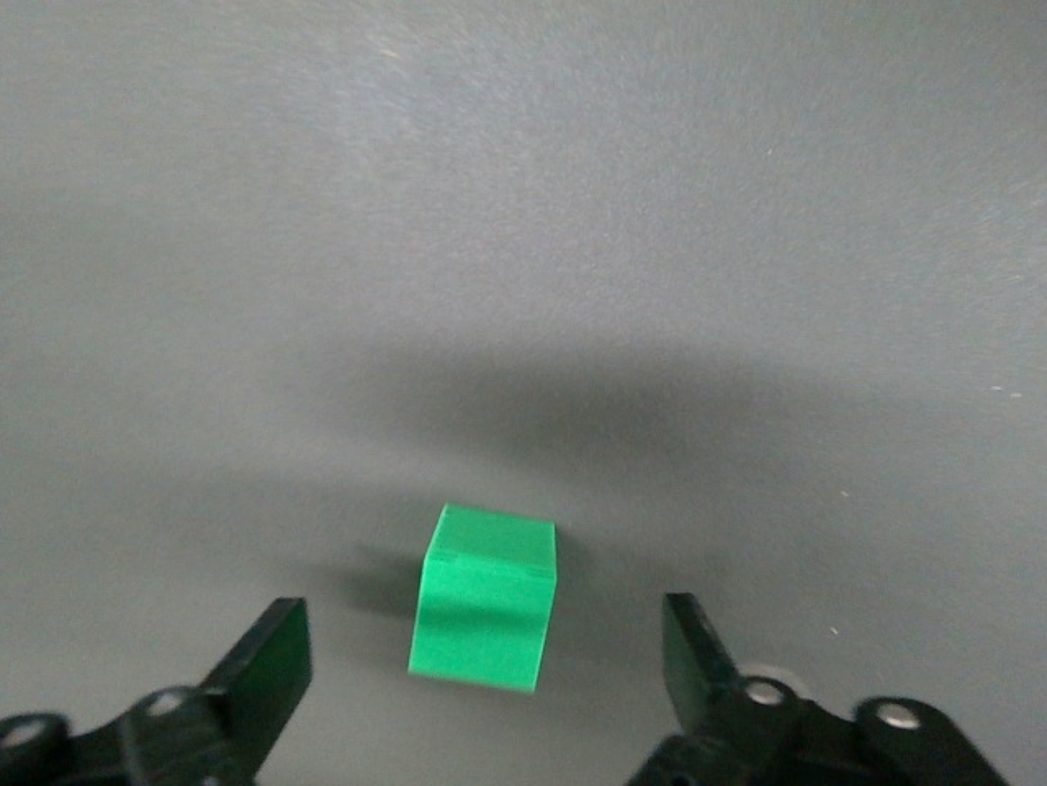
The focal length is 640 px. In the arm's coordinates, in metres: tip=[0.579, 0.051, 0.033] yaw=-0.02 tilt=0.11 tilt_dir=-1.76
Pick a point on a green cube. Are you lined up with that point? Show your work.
Green cube: pixel (481, 596)
Going straight down, the gripper lands at: (488, 639)
Gap right in the image: about -0.001 m
Gap up in the image: about 0.013 m
Image right, in the arm's axes = (cos(yaw), sin(yaw)) = (cos(-0.02), sin(-0.02)) = (1.000, -0.020)
Image up, in the arm's axes = (-sin(yaw), cos(yaw)) = (0.020, 1.000)
Move = gap right * image right + gap up * image up = -0.001 * (1.000, -0.020) + 0.013 * (0.020, 1.000) = (-0.001, 0.013) m
Target = tip + move = (0.579, 0.051) + (-0.001, 0.013) = (0.578, 0.064) m
Length of the move = sqrt((-0.001)^2 + 0.013^2) = 0.013 m
Lined up (within 0.02 m)? 0.013 < 0.02, so yes
